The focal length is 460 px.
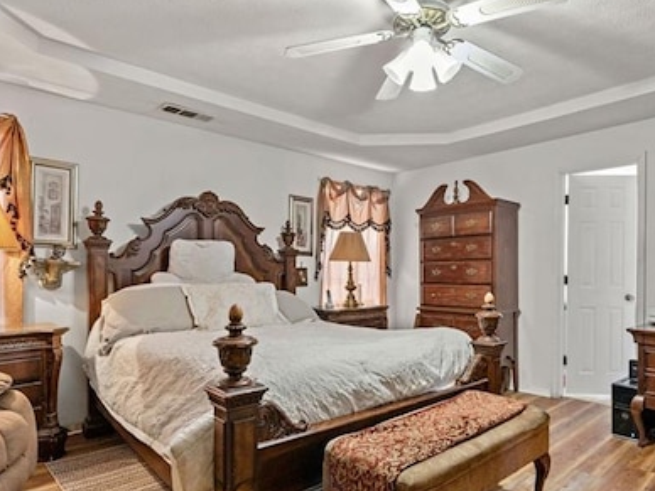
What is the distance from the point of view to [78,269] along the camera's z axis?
142 inches

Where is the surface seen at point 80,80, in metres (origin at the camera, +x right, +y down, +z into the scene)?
(-1.65, -1.10, 3.34)

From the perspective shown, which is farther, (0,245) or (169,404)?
(0,245)

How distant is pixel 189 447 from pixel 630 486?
2377 millimetres

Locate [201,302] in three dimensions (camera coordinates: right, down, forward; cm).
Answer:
(-88, 42, 336)

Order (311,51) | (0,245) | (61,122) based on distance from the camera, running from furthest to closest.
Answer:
(61,122)
(0,245)
(311,51)

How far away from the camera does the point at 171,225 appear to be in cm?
395

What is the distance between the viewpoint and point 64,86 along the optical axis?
3.47m

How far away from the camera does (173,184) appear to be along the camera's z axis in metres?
4.07

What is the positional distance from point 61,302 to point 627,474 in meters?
3.96

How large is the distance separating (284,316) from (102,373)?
1409mm

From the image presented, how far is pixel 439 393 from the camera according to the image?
247 centimetres

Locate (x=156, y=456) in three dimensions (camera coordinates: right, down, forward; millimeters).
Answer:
(-790, 993, 2171)

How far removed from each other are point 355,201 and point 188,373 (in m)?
3.60

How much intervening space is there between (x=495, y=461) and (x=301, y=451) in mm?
831

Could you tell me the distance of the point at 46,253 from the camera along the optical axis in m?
3.50

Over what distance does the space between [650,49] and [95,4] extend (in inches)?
125

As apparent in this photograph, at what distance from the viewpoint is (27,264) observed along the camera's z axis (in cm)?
338

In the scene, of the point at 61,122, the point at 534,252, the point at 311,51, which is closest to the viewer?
the point at 311,51

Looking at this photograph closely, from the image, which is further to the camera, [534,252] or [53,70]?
[534,252]

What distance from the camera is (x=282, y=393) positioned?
187 cm

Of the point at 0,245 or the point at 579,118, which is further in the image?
the point at 579,118

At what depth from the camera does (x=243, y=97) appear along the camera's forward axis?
147 inches
